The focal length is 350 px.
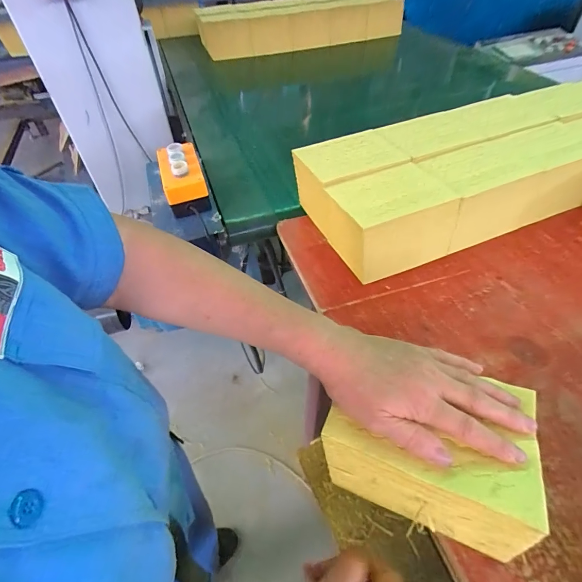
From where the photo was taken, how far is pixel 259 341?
0.318 metres

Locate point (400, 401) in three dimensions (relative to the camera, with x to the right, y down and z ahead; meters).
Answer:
(0.086, 0.087, 0.280)

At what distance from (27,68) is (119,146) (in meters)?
0.681

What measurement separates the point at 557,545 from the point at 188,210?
0.633m

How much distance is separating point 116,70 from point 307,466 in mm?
1122

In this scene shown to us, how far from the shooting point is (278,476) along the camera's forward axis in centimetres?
114.6

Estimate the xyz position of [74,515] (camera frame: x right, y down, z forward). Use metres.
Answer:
(-0.118, 0.122, 0.190)

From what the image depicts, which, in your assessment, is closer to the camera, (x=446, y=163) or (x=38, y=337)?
(x=38, y=337)

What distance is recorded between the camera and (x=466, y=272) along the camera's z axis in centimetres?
56.7

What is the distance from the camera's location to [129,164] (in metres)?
1.061

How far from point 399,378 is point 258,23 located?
135.0cm

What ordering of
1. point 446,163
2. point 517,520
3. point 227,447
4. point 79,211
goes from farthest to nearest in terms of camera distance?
point 227,447, point 446,163, point 79,211, point 517,520

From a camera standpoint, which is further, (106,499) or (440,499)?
(440,499)

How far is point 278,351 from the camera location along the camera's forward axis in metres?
0.314

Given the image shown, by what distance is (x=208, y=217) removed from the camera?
2.017 feet

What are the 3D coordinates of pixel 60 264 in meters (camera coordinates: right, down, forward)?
(-0.176, -0.020, 0.257)

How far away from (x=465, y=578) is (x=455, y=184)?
47.7 cm

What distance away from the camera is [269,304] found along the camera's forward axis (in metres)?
0.323

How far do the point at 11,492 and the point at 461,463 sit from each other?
29.1 centimetres

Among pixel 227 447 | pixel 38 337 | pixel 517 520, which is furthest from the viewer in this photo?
pixel 227 447

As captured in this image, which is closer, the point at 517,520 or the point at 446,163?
the point at 517,520

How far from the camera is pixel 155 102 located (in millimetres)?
945

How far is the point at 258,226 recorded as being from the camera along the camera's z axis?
2.197 ft
